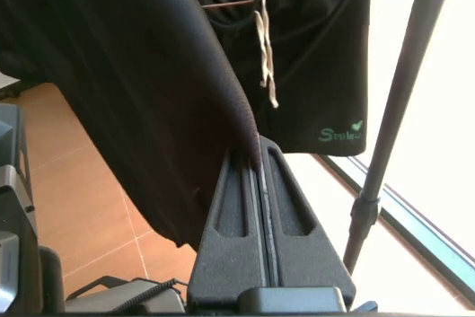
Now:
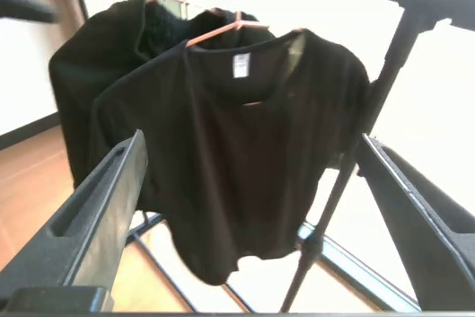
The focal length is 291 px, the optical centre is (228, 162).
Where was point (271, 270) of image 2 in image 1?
hidden
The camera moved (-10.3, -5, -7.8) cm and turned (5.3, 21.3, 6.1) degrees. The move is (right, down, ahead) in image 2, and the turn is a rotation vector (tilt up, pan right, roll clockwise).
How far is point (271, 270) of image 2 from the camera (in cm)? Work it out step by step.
Same point in image 1: hidden, so can't triangulate
Estimated depth: about 126.7 cm
